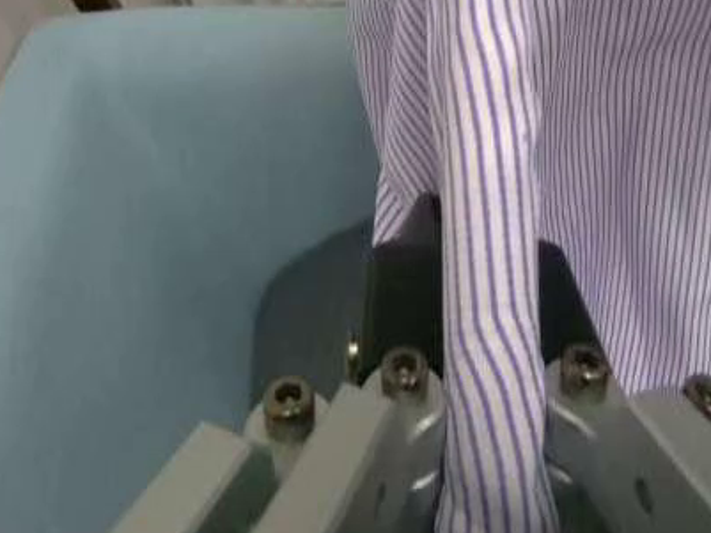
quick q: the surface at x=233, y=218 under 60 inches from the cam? Yes.
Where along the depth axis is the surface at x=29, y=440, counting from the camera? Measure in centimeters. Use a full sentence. In camera coordinates, the surface at x=29, y=440 has a depth of 49.2 centimeters.
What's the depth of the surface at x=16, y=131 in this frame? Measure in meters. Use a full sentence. The surface at x=16, y=131 appears at a camera distance of 0.596 meters.
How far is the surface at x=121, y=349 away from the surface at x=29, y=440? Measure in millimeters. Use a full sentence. The actual distance between the surface at x=121, y=349 and the surface at x=29, y=440 is close to 123 millimeters.
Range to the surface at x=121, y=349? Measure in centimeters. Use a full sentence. The surface at x=121, y=349 is at a depth of 60.3 centimeters.
